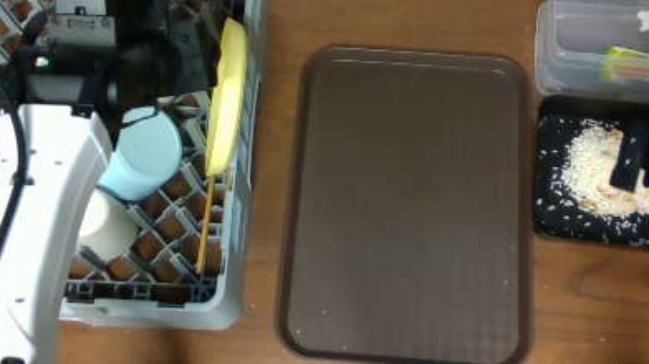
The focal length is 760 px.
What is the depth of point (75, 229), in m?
0.500
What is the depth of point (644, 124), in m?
0.708
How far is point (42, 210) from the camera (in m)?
0.462
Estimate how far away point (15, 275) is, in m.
0.440
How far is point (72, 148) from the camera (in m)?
0.488
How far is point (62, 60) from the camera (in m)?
0.522
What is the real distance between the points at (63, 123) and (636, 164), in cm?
50.0
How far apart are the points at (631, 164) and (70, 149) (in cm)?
49.2
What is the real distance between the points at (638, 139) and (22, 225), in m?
0.536
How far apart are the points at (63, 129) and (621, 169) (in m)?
0.491
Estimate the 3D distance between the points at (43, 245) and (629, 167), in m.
0.516
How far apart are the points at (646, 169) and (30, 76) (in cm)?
51.6
